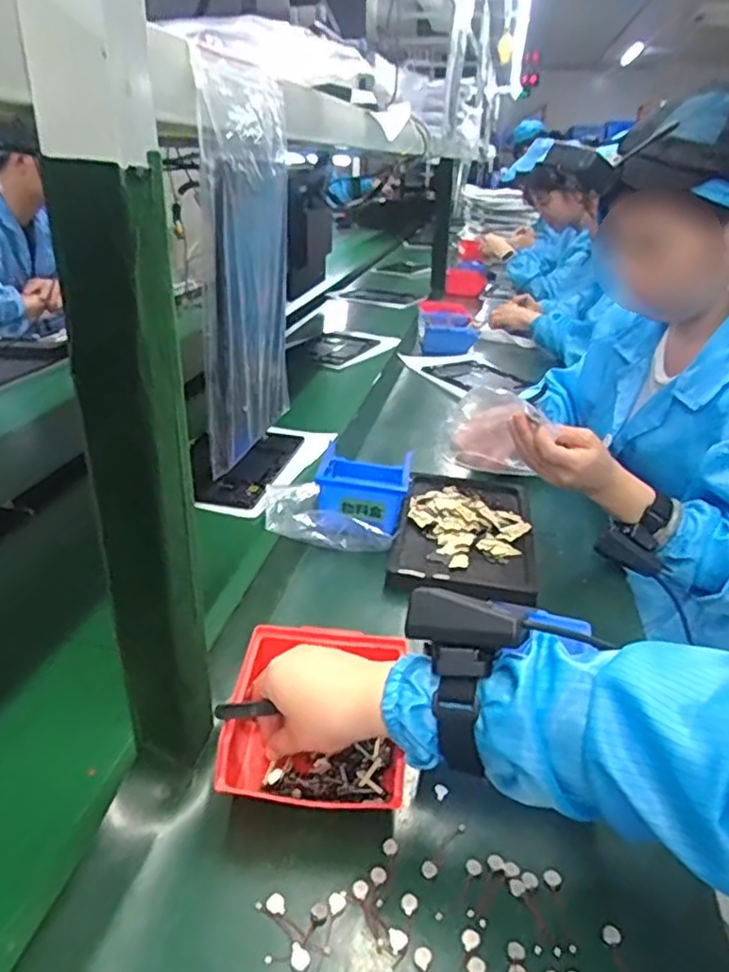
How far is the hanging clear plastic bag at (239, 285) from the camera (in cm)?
56.6
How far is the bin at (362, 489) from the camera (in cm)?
82.3
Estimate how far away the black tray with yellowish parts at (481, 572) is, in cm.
79.4
